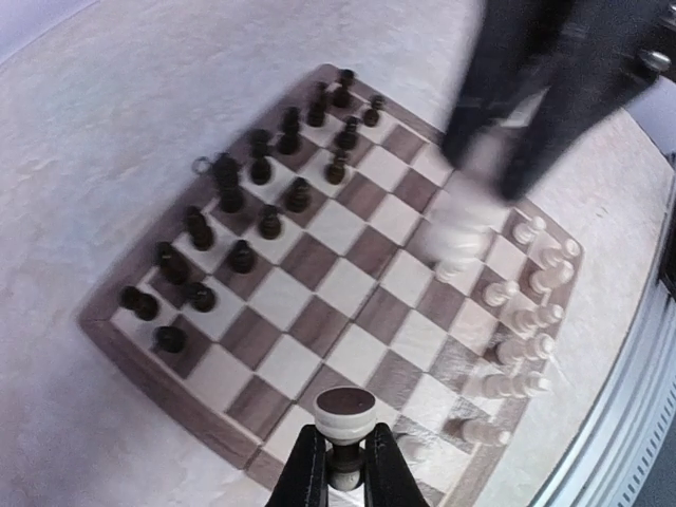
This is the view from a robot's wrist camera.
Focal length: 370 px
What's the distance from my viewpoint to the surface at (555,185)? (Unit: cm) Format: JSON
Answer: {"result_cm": 33.5}
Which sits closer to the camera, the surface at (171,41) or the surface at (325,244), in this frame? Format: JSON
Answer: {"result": "surface at (325,244)"}
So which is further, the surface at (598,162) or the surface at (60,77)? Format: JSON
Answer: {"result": "surface at (598,162)"}
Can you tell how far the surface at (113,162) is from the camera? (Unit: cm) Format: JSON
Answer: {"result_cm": 26.3}
